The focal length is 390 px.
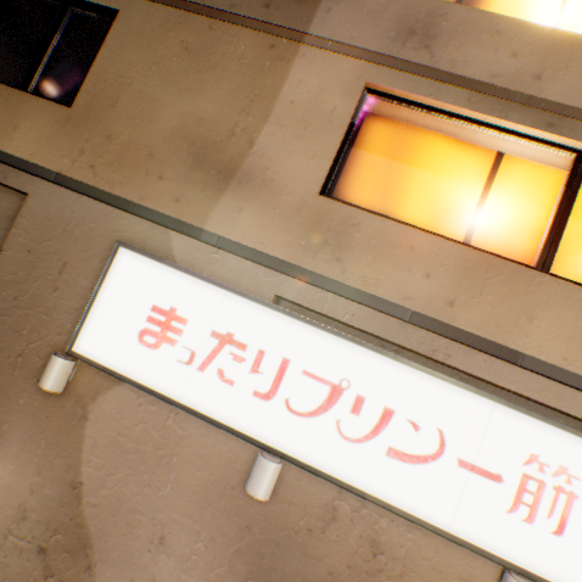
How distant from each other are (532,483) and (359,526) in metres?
1.79

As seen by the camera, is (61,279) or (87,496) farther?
(61,279)

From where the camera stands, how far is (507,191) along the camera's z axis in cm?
551

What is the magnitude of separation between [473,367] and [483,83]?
3489 millimetres

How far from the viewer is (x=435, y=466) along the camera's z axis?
4181 mm

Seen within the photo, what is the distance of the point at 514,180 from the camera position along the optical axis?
5.53 m

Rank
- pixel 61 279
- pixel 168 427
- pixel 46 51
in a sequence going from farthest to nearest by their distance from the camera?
pixel 46 51
pixel 61 279
pixel 168 427

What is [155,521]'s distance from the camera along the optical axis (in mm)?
4362

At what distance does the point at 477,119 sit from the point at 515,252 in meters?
1.74

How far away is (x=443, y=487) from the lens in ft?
13.6

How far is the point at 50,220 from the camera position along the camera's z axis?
5.05 metres

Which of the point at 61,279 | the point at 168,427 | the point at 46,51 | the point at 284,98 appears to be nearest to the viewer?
the point at 168,427

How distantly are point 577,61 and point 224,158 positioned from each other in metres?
4.43

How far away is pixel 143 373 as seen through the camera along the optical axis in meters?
4.43

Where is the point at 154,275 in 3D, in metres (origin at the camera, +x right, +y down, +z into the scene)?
(-1.69, -0.18, 4.63)

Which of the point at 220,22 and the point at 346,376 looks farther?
the point at 220,22

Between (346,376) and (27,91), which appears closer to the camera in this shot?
(346,376)

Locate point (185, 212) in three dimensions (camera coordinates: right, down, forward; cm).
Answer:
(-139, -102, 500)

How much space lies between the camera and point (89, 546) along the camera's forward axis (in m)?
4.33

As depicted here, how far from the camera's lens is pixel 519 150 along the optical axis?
17.9ft

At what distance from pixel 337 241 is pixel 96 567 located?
190 inches

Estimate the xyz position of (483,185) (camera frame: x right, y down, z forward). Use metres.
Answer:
(2.54, -1.40, 5.54)

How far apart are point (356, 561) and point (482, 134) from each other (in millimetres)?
5392
